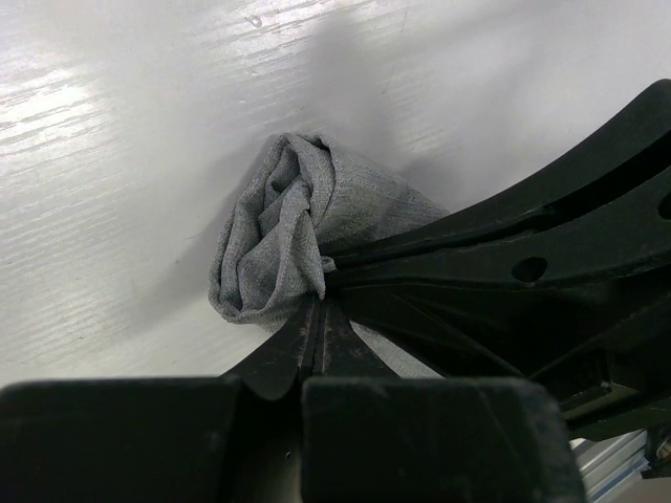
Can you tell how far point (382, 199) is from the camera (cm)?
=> Roughly 16cm
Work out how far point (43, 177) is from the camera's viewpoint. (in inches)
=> Roughly 5in
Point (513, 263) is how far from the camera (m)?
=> Roughly 0.11m
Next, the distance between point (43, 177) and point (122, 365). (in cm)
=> Roughly 8cm
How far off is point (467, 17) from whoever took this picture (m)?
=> Roughly 0.17m
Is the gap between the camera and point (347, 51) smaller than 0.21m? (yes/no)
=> Yes
